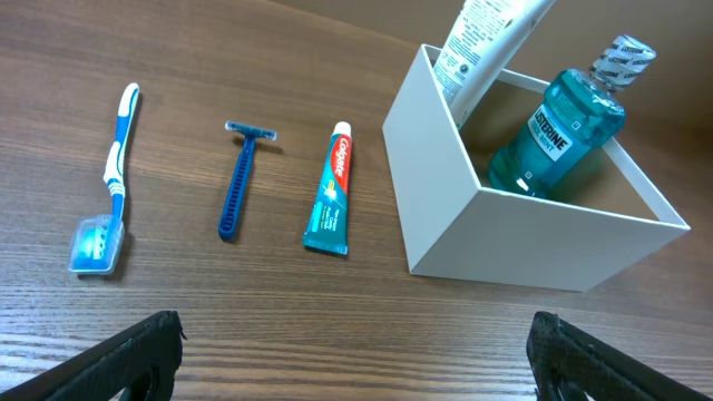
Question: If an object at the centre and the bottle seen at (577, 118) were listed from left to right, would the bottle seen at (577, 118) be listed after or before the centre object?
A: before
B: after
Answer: B

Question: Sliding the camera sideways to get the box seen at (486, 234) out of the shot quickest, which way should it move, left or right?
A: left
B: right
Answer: A

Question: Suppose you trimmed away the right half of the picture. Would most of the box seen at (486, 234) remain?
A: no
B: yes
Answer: A

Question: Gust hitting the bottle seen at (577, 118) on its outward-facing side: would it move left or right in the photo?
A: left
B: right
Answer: A

